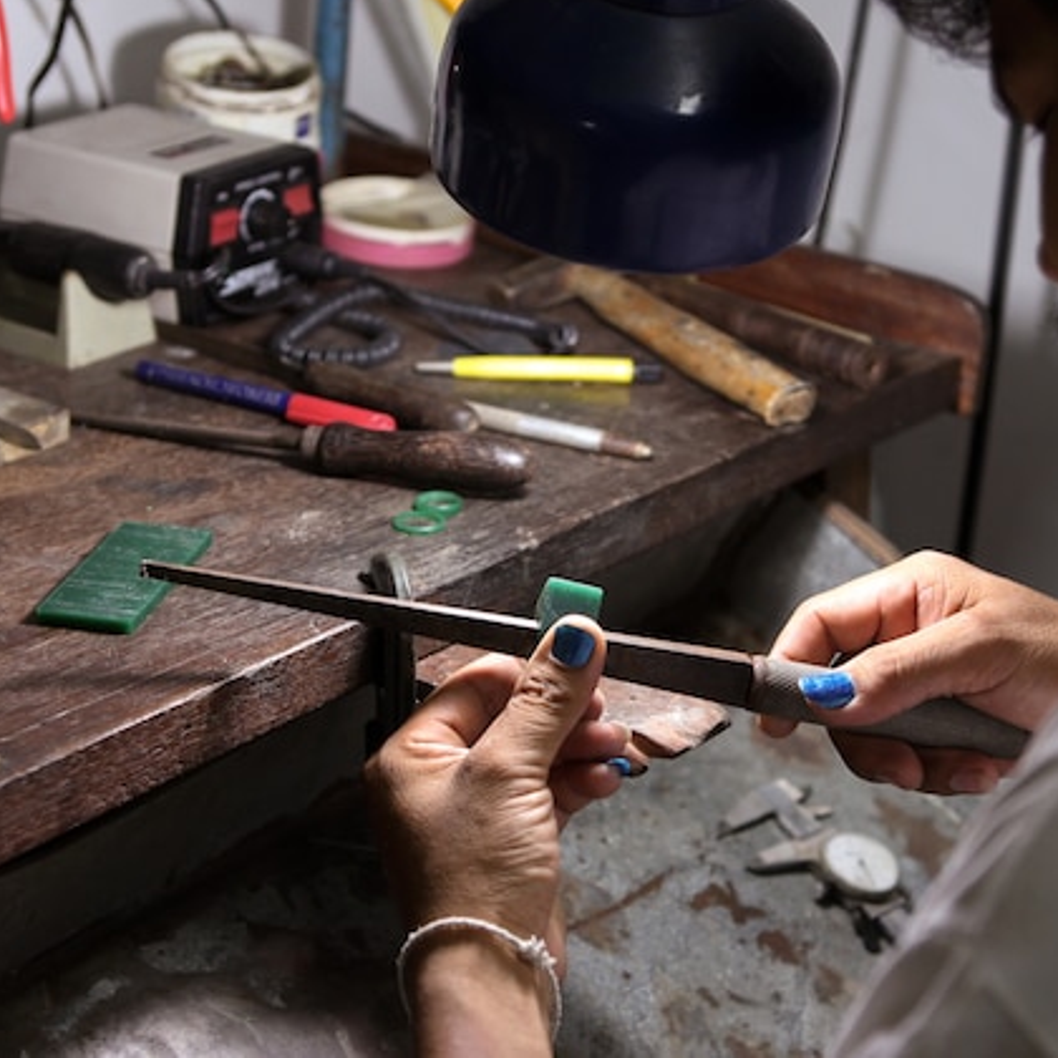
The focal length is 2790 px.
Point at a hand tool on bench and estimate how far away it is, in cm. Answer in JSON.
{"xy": [625, 661], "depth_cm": 97.9}
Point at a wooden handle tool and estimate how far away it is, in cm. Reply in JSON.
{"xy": [696, 346], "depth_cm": 125.6}
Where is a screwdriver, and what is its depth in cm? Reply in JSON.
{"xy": [358, 452], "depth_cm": 113.1}
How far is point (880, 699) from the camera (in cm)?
98.5
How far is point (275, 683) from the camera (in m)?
1.011
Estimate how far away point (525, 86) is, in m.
0.916
